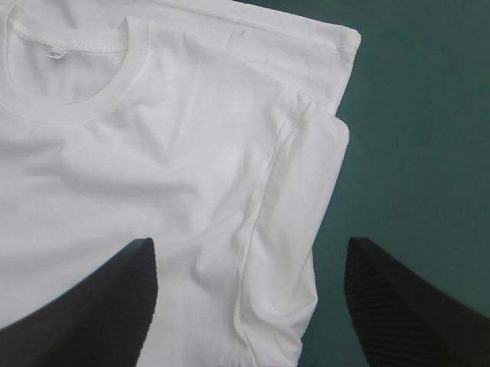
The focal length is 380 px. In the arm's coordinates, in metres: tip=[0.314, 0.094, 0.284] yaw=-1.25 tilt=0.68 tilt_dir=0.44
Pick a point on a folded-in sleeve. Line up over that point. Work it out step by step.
Folded-in sleeve: pixel (295, 229)
Going straight down, the gripper lands at: (266, 278)
Offset right in the picture ≈ 0.023 m
Offset up in the picture ≈ 0.039 m
Picture right, in the arm's axes = (cos(yaw), sin(yaw)) = (cos(-1.25), sin(-1.25)) = (0.315, -0.949)
Picture up, in the arm's axes = (-sin(yaw), cos(yaw)) = (0.949, 0.315)
Move = offset right · picture right + offset up · picture up = 0.023 · (0.315, -0.949) + 0.039 · (0.949, 0.315) = (0.044, -0.010) m
Target = tip + move = (0.314, 0.094) + (0.044, -0.010) = (0.358, 0.084) m
Length of the move = √(0.044² + (-0.010)²) = 0.045 m
Lined up already (within 0.02 m)? 0.045 ≥ 0.02, so no
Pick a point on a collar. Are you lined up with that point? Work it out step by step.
Collar: pixel (100, 92)
Going straight down, the gripper lands at: (266, 278)
Offset right in the picture ≈ -0.158 m
Offset up in the picture ≈ 0.167 m
Picture right, in the arm's axes = (cos(yaw), sin(yaw)) = (cos(-1.25), sin(-1.25)) = (0.315, -0.949)
Picture up, in the arm's axes = (-sin(yaw), cos(yaw)) = (0.949, 0.315)
Move = offset right · picture right + offset up · picture up = -0.158 · (0.315, -0.949) + 0.167 · (0.949, 0.315) = (0.109, 0.203) m
Target = tip + move = (0.314, 0.094) + (0.109, 0.203) = (0.423, 0.297) m
Length of the move = √(0.109² + 0.203²) = 0.230 m
Lined up (within 0.02 m)? 0.230 ≥ 0.02, so no
